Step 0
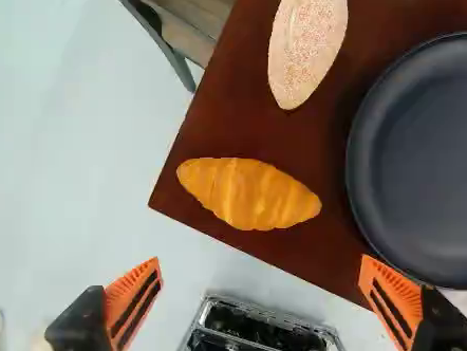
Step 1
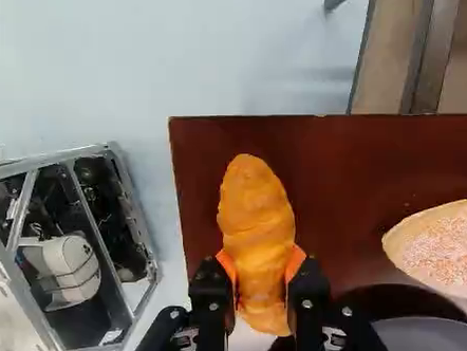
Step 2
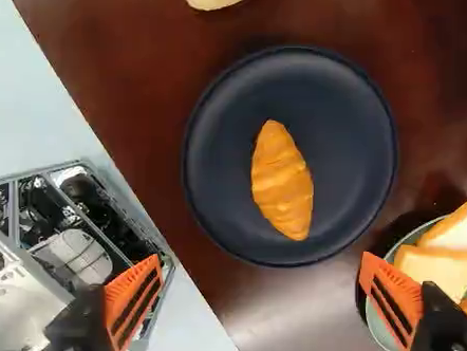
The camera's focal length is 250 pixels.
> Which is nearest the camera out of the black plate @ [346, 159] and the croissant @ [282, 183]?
The croissant
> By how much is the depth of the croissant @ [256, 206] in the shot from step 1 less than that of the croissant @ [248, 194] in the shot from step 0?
7.7 centimetres
